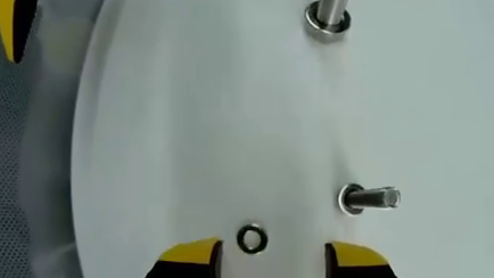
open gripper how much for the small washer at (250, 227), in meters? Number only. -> 0.019
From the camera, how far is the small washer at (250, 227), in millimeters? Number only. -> 142
